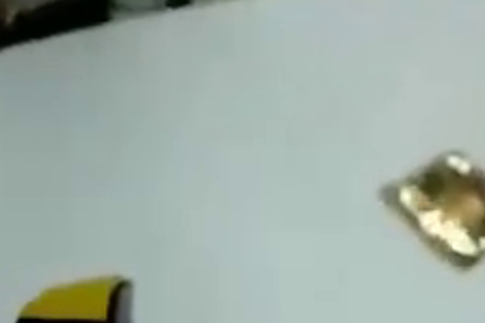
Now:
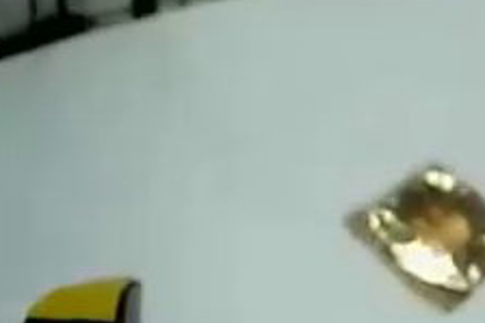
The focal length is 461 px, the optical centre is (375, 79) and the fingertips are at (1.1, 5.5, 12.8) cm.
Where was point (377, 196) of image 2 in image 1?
[406, 174]
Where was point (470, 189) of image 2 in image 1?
[484, 173]
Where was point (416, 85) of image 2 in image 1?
[441, 82]
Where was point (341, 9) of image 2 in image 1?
[374, 10]
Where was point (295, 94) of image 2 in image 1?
[334, 83]
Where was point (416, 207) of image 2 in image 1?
[439, 185]
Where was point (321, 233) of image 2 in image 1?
[352, 204]
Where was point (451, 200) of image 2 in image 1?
[468, 181]
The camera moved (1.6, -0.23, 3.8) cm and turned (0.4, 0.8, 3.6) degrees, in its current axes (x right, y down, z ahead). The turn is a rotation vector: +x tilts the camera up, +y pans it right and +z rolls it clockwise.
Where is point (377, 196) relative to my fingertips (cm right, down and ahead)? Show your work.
In image 1: (406, 174)
Lens distortion: small
Without the rotation = (406, 174) rotated by (-0.4, -0.8, -3.6) degrees = (406, 175)
Shift in x = 406 - 377 = 29 px
Pixels from centre = 406 - 375 = 31 px
Depth = (focal length * move right - pixels from centre * move ahead) / shift = (461 * 1.6 - 31 * 3.8) / 29 = (737.6 - 117.8) / 29 = 619.8 / 29 = 21.4 cm
Right of the camera ≈ 0.1 cm
Down from the camera ≈ 5.6 cm
From the fingertips = (right, down, depth) - fingertips = (0.1, 5.6, 21.4) - (1.1, 5.5, 12.8) = (-1.0, 0.1, 8.6) cm
Between the fingers? no
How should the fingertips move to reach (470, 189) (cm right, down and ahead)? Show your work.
In image 1: (484, 173)
Lens distortion: small
Without the rotation = (484, 173) rotated by (-0.4, -0.8, -3.6) degrees = (483, 169)
Shift in y = 169 - 189 = -20 px
Pixels from centre = 169 - 79 = 90 px
Depth = (focal length * move down - pixels from centre * move ahead) / shift = (461 * (-0.23) - 90 * 3.8) / (-20) = (-106.03 - 342) / (-20) = -448.03 / (-20) = 22.4 cm
Right of the camera ≈ 4.8 cm
Down from the camera ≈ 5.6 cm
From the fingertips = (right, down, depth) - fingertips = (4.8, 5.6, 22.4) - (1.1, 5.5, 12.8) = (3.7, 0.1, 9.6) cm
Between the fingers? no
